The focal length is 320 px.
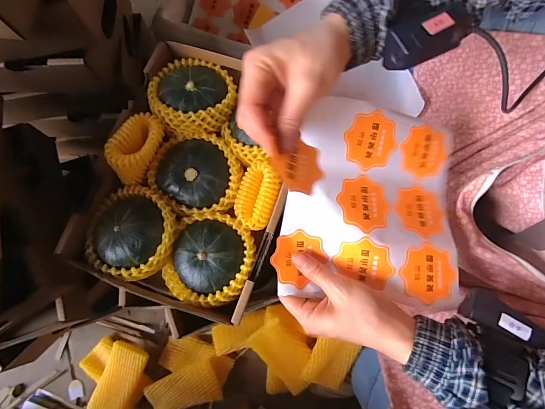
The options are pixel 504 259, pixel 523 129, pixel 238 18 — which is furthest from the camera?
pixel 238 18

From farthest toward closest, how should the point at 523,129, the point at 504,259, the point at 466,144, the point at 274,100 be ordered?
the point at 466,144 > the point at 523,129 > the point at 504,259 > the point at 274,100

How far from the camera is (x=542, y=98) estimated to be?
35.5 cm

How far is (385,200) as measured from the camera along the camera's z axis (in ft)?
1.086

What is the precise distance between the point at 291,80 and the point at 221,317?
0.253 m

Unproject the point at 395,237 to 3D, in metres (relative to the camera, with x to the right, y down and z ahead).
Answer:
(0.124, 0.033, 0.319)

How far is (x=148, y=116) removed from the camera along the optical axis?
0.389m

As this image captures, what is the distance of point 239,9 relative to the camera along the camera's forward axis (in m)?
0.584

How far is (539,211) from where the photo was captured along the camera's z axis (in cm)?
33.5

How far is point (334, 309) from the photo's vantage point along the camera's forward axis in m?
0.293

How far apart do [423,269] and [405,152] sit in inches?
4.80

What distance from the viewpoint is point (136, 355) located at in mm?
529

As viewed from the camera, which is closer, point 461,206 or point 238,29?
point 461,206

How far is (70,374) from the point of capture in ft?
1.844

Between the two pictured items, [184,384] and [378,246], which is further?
[184,384]

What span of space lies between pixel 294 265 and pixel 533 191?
27.5 centimetres

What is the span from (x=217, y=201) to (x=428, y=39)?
268 millimetres

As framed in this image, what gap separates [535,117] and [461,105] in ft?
0.281

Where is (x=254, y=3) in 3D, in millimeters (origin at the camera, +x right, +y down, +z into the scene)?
(-33, -369, 582)

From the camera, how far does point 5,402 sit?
1.793 ft

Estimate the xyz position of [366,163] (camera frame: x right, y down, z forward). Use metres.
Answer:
(0.098, -0.042, 0.330)

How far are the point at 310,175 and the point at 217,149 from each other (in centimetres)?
17.7

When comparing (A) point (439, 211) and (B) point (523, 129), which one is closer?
(A) point (439, 211)
